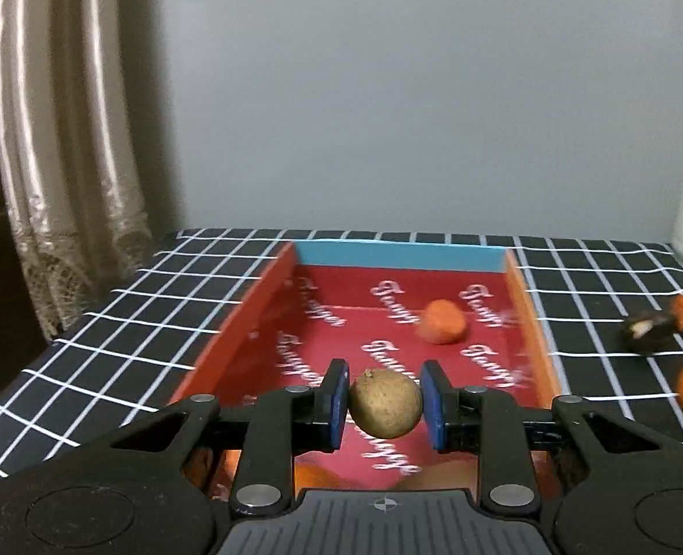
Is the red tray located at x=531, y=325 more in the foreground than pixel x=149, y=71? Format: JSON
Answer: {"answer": true}
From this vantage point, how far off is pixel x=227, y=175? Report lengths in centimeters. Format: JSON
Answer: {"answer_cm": 56.2}
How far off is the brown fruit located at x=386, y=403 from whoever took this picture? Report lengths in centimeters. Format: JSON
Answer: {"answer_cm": 11.9}
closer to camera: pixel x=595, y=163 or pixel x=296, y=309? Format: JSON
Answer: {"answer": "pixel x=296, y=309"}
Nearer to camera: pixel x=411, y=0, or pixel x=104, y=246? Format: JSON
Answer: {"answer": "pixel x=411, y=0"}
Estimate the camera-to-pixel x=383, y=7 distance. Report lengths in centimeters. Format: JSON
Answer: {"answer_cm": 41.8}
